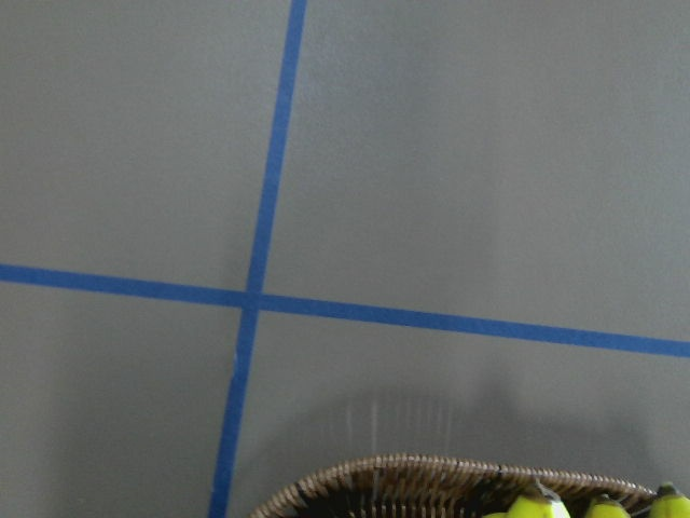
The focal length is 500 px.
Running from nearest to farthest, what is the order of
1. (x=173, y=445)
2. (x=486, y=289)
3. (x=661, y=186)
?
(x=173, y=445) → (x=486, y=289) → (x=661, y=186)

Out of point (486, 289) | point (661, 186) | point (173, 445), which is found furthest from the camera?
point (661, 186)

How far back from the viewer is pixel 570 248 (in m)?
0.326

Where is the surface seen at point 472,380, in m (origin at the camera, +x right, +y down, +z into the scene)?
(0.079, 0.076, 0.308)

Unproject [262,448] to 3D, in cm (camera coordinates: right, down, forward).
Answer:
(-4.8, 11.2, 29.0)

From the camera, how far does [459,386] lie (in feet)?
1.006

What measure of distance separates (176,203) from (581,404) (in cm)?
28.2

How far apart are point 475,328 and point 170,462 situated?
0.198 meters

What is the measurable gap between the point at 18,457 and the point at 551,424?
312 mm

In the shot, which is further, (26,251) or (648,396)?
(648,396)

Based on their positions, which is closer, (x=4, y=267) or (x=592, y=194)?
(x=4, y=267)

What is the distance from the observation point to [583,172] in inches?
13.17

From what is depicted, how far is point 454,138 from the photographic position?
32.9cm

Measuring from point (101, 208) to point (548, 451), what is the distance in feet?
1.018

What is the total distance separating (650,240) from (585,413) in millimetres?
124

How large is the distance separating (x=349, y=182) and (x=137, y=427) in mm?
193

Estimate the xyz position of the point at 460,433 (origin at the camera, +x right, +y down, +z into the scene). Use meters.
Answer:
(0.070, 0.107, 0.302)

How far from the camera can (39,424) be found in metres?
0.280

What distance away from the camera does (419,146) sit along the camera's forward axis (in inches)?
12.81

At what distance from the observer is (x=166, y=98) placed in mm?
314

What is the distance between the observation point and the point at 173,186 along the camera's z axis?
1.005 ft

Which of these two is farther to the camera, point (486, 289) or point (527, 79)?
point (527, 79)

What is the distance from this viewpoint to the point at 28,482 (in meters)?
0.275
